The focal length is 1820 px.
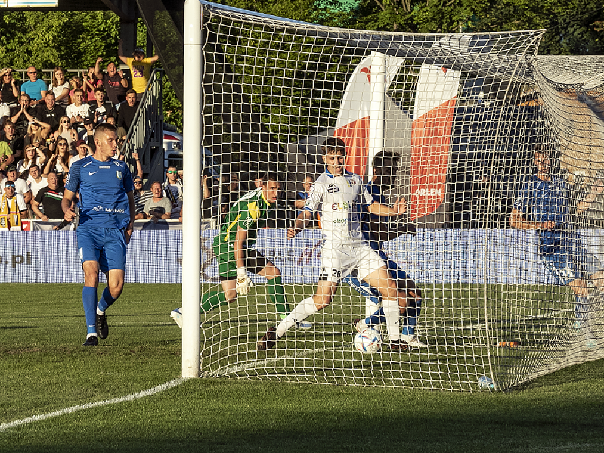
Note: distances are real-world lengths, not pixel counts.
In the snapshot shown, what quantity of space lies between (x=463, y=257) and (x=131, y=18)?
19841 mm

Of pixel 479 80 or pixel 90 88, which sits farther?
pixel 90 88

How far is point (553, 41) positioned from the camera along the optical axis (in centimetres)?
7484

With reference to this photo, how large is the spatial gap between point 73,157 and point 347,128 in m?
20.0

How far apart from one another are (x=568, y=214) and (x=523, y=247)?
66 centimetres

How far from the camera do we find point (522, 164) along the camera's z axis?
17.6 m

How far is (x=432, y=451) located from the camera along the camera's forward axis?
9724 mm

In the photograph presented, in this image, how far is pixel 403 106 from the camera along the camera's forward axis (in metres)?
22.1

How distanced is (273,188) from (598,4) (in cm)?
5958

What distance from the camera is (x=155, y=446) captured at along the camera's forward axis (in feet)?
32.3

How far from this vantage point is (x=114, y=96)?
42.6 metres

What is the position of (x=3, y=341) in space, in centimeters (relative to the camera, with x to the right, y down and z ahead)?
(-306, 118, 1865)

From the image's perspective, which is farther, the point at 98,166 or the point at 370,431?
the point at 98,166

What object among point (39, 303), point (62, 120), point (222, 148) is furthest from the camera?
point (62, 120)

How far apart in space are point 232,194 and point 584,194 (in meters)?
3.71

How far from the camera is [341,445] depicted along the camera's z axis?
999 cm

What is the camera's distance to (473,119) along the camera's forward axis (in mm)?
17166

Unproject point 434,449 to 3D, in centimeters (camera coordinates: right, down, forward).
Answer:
(72, 120, 979)

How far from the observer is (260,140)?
16.8m

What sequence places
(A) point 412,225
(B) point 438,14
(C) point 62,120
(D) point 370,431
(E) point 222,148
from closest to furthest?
(D) point 370,431
(E) point 222,148
(A) point 412,225
(C) point 62,120
(B) point 438,14

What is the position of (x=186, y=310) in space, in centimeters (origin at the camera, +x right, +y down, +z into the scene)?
(-90, 65, 1415)

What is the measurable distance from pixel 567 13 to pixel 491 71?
58.9 meters

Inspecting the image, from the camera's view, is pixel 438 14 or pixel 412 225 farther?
pixel 438 14
